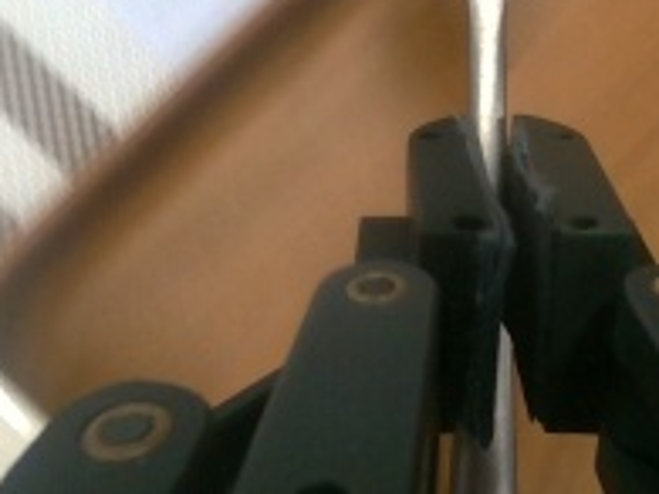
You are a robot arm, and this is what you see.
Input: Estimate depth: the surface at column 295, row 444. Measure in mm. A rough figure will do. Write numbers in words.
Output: Fifty-nine millimetres.
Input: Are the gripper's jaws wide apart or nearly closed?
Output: The jaws are nearly closed.
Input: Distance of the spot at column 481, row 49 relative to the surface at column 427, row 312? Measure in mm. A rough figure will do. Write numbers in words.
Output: Fifty-two millimetres.
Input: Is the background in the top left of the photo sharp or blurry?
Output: It is blurry and out of focus.
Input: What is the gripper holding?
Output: It is holding a thin, shiny silver metal object shaped like a rod or handle.
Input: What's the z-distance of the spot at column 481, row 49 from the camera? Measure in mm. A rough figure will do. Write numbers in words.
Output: One hundred nine millimetres.
